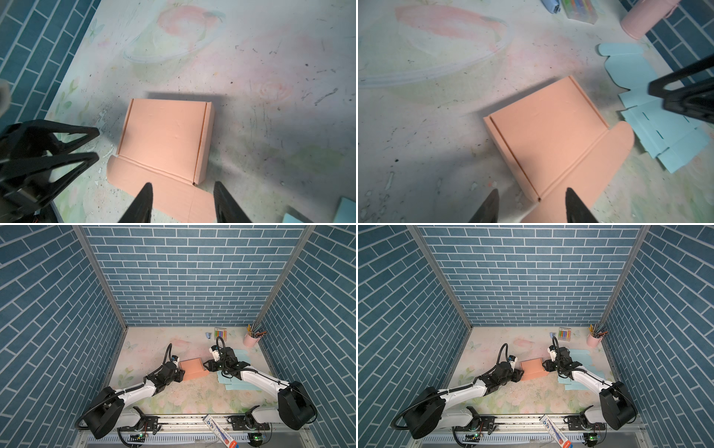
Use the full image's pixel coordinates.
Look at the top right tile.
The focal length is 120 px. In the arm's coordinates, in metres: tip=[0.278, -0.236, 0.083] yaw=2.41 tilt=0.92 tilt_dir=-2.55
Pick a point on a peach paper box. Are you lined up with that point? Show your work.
Peach paper box: pixel (550, 131)
Where the gripper would land if lowered straight down: (510, 189)
Gap right in the picture ≈ 0.040 m
Gap up in the picture ≈ 0.063 m
Picture right, in the arm's axes = (cos(yaw), sin(yaw)) = (cos(2.41), sin(2.41)) = (-0.744, 0.668)
Picture up, in the arm's axes = (-sin(yaw), cos(yaw)) = (-0.668, -0.744)
Move = gap right × picture right + gap up × picture up = 0.040 × (-0.744, 0.668) + 0.063 × (-0.668, -0.744) = (-0.072, -0.020) m
Goal = tip + move = (0.278, -0.236) + (-0.072, -0.020) = (0.206, -0.256) m
Length of the move = √((-0.072)² + (-0.020)²) = 0.075 m
Lined up (within 0.02 m)? 0.075 ≥ 0.02, so no
